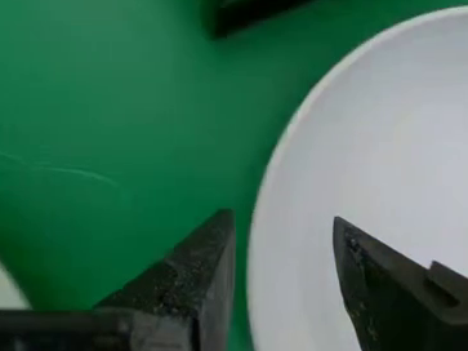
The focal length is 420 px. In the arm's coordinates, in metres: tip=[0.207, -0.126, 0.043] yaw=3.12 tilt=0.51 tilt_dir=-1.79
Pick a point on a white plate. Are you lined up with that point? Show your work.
White plate: pixel (442, 163)
Going straight down, the gripper lands at: (254, 219)
Gap right in the image ≈ 0.081 m
Gap up in the image ≈ 0.023 m
Image right, in the arm's axes = (cos(yaw), sin(yaw)) = (cos(3.12), sin(3.12)) = (-1.000, 0.022)
Image up, in the arm's axes = (-sin(yaw), cos(yaw)) = (-0.022, -1.000)
Move = gap right * image right + gap up * image up = 0.081 * (-1.000, 0.022) + 0.023 * (-0.022, -1.000) = (-0.082, -0.021) m
New position = tip + move = (0.207, -0.126) + (-0.082, -0.021) = (0.125, -0.147) m
Distance to move = sqrt((-0.082)^2 + (-0.021)^2) = 0.085 m
Lined up (within 0.02 m)? 0.085 >= 0.02, so no
